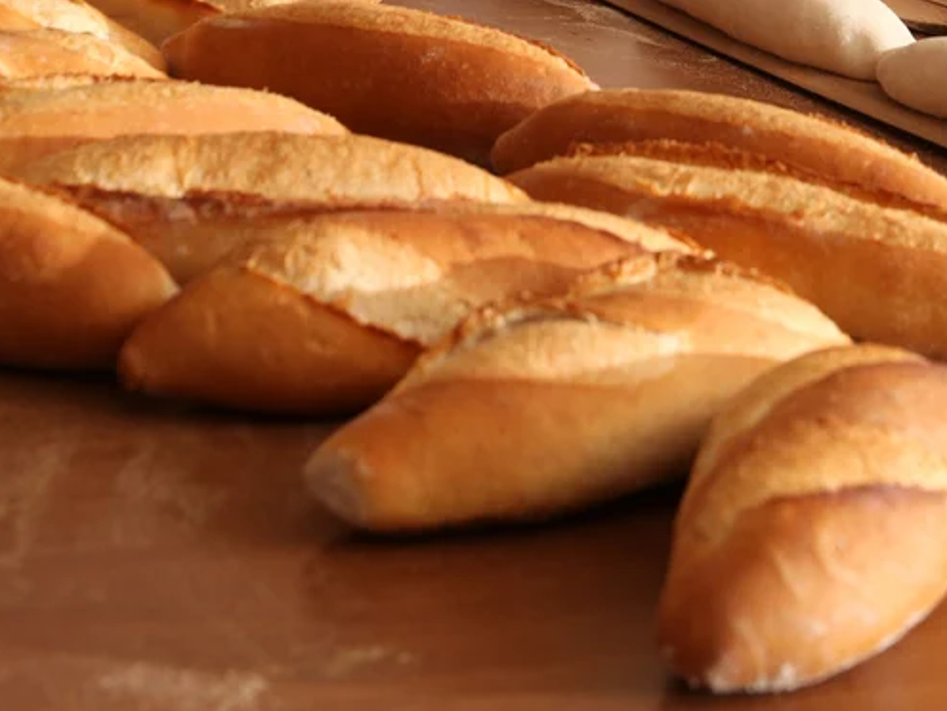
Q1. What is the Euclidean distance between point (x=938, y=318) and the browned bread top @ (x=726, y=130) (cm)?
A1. The distance is about 19.5 centimetres.

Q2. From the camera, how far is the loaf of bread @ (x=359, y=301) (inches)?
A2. It's 49.2 inches away.

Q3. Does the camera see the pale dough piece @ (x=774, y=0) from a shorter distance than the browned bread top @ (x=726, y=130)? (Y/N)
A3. N

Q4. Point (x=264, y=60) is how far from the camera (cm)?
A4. 161.0 centimetres.

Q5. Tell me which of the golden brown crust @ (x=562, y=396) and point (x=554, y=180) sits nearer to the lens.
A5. The golden brown crust @ (x=562, y=396) is closer to the camera.

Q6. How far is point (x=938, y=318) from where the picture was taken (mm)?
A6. 1345 millimetres from the camera.

